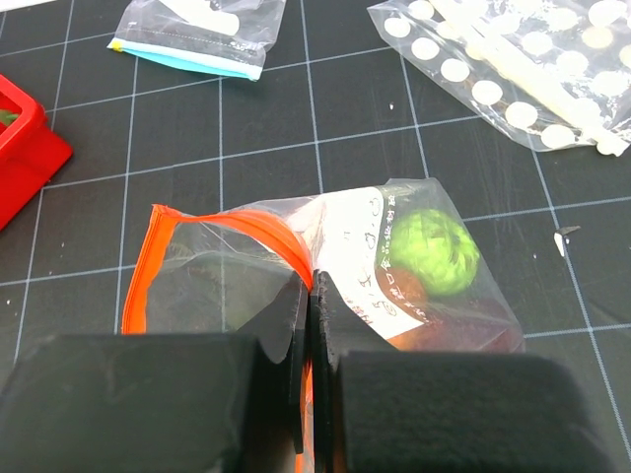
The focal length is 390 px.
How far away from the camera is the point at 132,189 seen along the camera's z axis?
418mm

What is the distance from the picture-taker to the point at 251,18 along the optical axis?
0.451 m

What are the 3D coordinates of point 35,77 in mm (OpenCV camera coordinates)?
(-363, -205, 493)

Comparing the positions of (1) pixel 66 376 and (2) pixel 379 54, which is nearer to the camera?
(1) pixel 66 376

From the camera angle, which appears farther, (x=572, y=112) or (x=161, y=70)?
(x=161, y=70)

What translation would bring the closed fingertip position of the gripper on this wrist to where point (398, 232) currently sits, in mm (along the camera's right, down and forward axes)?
(55, -21, 99)

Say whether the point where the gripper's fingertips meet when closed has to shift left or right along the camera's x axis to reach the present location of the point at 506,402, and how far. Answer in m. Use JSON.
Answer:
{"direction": "right", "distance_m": 0.018}

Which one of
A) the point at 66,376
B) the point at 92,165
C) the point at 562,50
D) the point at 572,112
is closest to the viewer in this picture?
the point at 66,376

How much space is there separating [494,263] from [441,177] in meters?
0.095

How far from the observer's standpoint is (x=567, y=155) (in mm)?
363

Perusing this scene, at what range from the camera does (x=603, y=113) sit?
0.357 meters

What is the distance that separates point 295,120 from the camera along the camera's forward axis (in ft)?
1.368

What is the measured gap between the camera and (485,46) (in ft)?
1.325

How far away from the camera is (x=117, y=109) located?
0.457m

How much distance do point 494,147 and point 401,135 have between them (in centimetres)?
9.0

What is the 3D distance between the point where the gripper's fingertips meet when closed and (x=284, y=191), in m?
0.252

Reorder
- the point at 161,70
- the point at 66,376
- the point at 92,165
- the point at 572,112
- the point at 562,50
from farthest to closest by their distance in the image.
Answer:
the point at 161,70
the point at 92,165
the point at 562,50
the point at 572,112
the point at 66,376

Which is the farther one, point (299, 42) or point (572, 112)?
point (299, 42)

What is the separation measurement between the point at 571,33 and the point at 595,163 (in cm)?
14.0

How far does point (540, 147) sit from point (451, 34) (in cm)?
15.9

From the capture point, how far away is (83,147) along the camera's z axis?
0.446 meters

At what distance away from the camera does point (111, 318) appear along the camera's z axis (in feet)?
1.225

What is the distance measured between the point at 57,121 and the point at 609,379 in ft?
2.043

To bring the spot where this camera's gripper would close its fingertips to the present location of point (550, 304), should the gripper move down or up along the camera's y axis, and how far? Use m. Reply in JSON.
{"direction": "down", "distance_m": 0.040}

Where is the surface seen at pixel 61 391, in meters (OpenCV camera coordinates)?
(-0.021, 0.013, 0.031)

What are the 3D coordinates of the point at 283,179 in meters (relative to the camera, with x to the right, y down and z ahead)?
(-0.034, -0.058, 0.396)

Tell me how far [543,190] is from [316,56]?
0.919 ft
